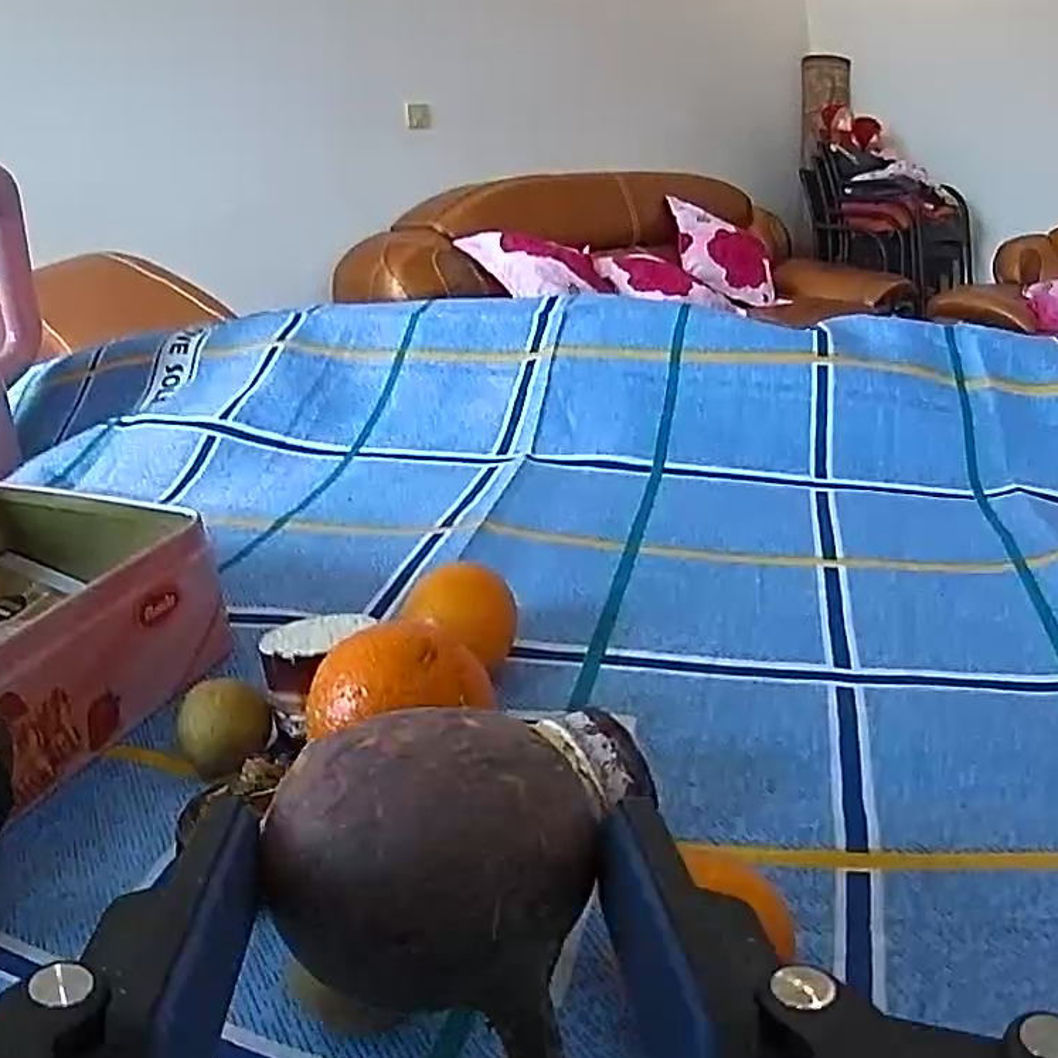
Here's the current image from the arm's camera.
Q1. Towing the round dark purple-brown fruit seen at <432, 846> and the orange seen at <401, 662> away from the lens together, is the round dark purple-brown fruit seen at <432, 846> the trailing one?
1. no 2. yes
A1. 2.

Q2. To make 'the orange seen at <401, 662> is ___ the camera than the round dark purple-brown fruit seen at <432, 846>' false, which would you put in the blank, farther from or closer to?
1. closer to 2. farther from
A2. 1.

